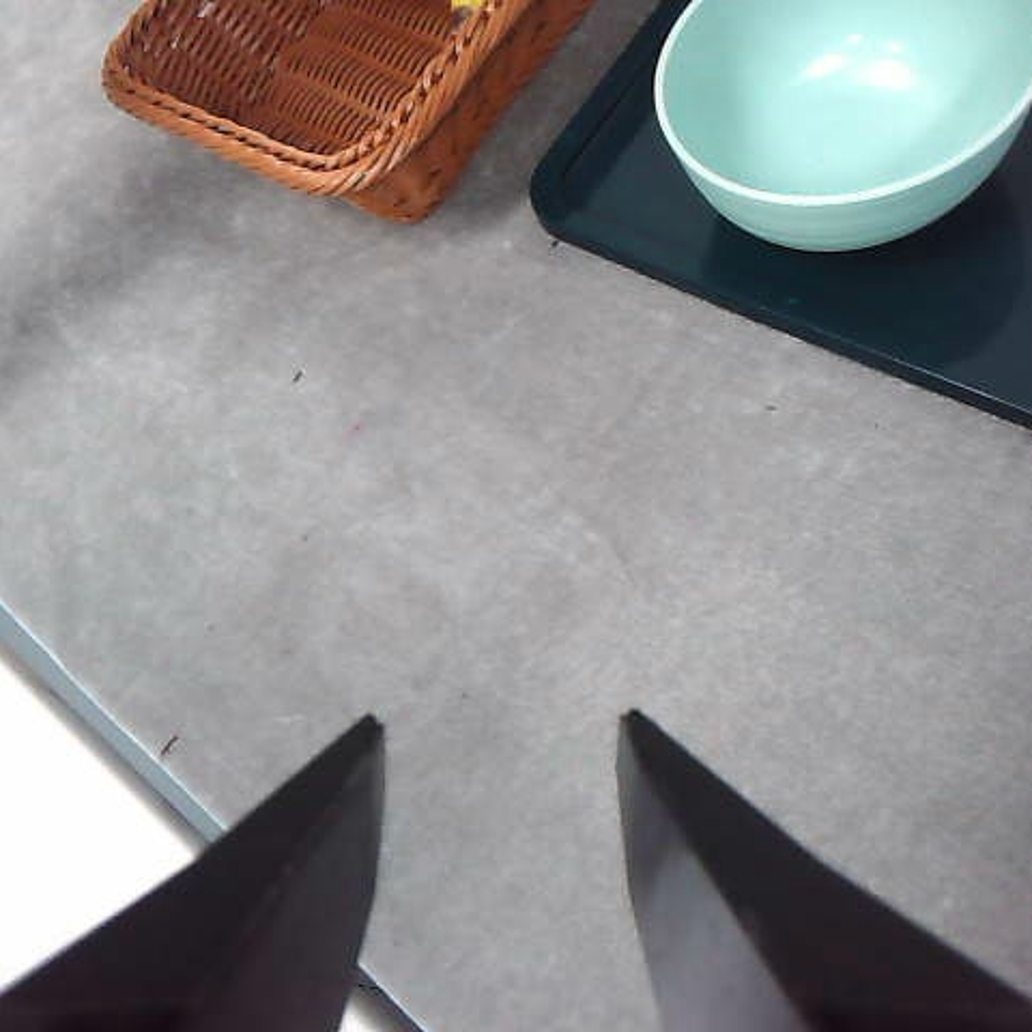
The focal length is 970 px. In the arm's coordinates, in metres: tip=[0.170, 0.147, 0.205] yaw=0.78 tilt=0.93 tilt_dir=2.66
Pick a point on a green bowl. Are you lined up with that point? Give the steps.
Green bowl: at (835, 123)
Going straight down, the gripper lands at: (744, 911)
Offset right in the picture ≈ 0.067 m
Offset up in the picture ≈ 0.271 m
Picture right, in the arm's axes = (cos(yaw), sin(yaw)) = (cos(0.78), sin(0.78)) = (0.711, 0.703)
Picture up, in the arm's axes = (-sin(yaw), cos(yaw)) = (-0.703, 0.711)
Move = offset right * picture right + offset up * picture up = 0.067 * (0.711, 0.703) + 0.271 * (-0.703, 0.711) = (-0.143, 0.240) m
Goal = tip + move = (0.170, 0.147) + (-0.143, 0.240) = (0.027, 0.387) m
Distance to move = sqrt((-0.143)^2 + 0.240^2) = 0.279 m
Lined up (within 0.02 m)? 0.279 >= 0.02, so no
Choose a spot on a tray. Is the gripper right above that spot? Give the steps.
Tray: at (1022, 310)
Going straight down, the gripper lands at: (744, 911)
Offset right in the picture ≈ 0.110 m
Offset up in the picture ≈ 0.175 m
Picture right, in the arm's axes = (cos(yaw), sin(yaw)) = (cos(0.78), sin(0.78)) = (0.711, 0.703)
Picture up, in the arm's axes = (-sin(yaw), cos(yaw)) = (-0.703, 0.711)
Move = offset right * picture right + offset up * picture up = 0.110 * (0.711, 0.703) + 0.175 * (-0.703, 0.711) = (-0.045, 0.202) m
Goal = tip + move = (0.170, 0.147) + (-0.045, 0.202) = (0.125, 0.349) m
Distance to move = sqrt((-0.045)^2 + 0.202^2) = 0.207 m
Lined up (within 0.02 m)? 0.207 >= 0.02, so no
